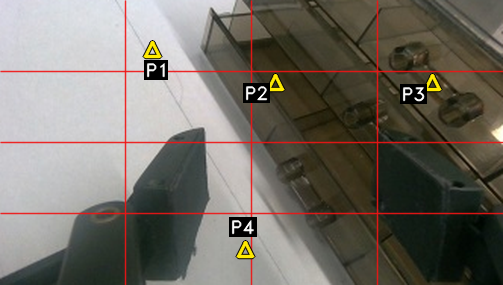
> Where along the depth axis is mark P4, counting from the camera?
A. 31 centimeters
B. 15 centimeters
B
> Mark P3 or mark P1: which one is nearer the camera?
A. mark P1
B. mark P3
B
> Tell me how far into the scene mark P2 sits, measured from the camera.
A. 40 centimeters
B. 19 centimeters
B
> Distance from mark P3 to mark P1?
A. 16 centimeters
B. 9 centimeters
A
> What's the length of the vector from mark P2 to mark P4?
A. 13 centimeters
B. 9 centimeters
B
